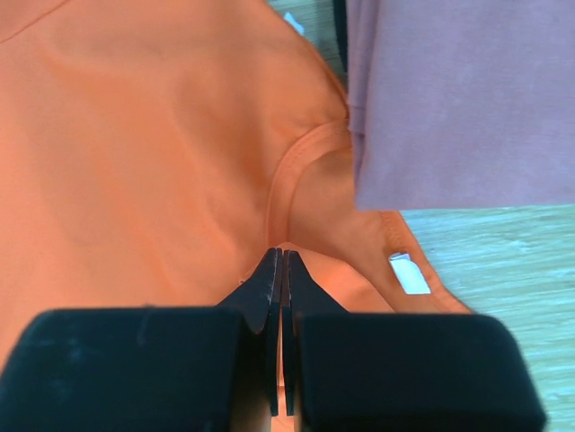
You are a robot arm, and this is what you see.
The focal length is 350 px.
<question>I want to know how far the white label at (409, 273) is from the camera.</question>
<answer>206 millimetres.</answer>
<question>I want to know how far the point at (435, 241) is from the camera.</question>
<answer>209 millimetres.</answer>
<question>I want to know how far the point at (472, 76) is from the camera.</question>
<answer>122 millimetres.</answer>
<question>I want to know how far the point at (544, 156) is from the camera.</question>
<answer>130 millimetres.</answer>
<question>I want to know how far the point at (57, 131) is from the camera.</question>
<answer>192 millimetres.</answer>
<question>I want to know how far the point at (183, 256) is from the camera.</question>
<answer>211 millimetres.</answer>
